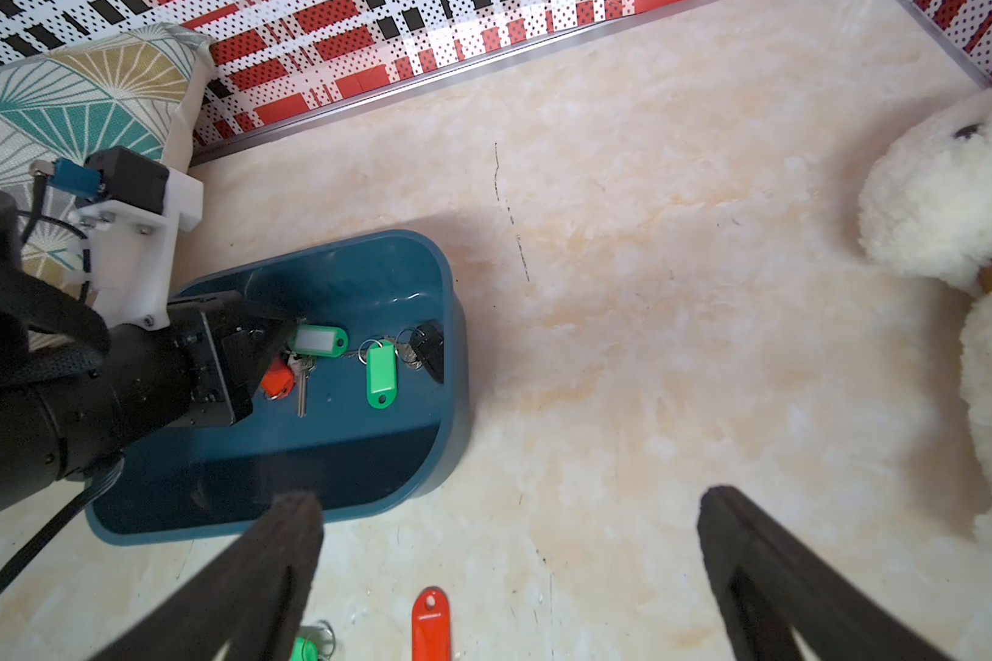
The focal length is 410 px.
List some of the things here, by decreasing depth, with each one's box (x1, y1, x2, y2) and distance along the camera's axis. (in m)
- green key tag: [366, 342, 398, 409]; 0.310 m
- black car key: [409, 321, 444, 384]; 0.308 m
- dark teal bin: [86, 230, 471, 545]; 0.286 m

